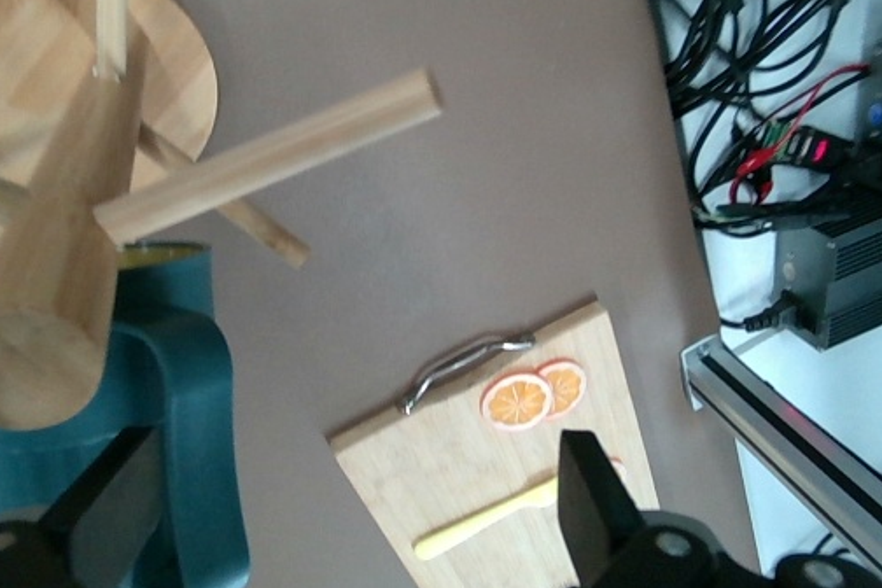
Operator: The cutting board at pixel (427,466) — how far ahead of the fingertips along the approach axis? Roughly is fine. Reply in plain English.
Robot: The remaining forward travel before the fingers are even with the cutting board at pixel (427,466) is 36 cm.
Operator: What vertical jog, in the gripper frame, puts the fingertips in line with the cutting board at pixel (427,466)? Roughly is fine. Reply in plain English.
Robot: The gripper's vertical error to the cutting board at pixel (427,466), expressed in its own frame, is 17 cm down.
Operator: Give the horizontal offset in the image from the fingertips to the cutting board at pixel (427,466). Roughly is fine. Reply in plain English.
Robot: In the left-right direction, the cutting board at pixel (427,466) is displaced from the claw by 3 cm to the right.
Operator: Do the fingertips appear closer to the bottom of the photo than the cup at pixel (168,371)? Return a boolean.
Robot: True.
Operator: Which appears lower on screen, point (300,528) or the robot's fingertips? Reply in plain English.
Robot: Point (300,528) is lower in the camera image.
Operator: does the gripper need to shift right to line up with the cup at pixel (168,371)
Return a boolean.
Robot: false
